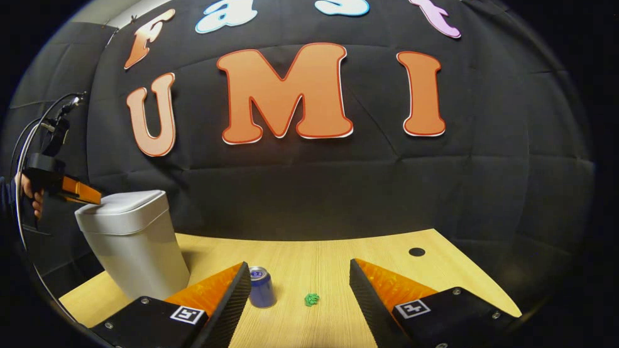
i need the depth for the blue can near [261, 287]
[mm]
344 millimetres.
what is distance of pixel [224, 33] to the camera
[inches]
18.3 inches.
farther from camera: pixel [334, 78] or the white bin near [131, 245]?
Pixel [334, 78].
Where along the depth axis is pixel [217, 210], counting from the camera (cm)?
63.1 centimetres.
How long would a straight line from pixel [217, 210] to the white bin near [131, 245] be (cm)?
37.0 centimetres.
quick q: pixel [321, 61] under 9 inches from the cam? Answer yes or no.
No.
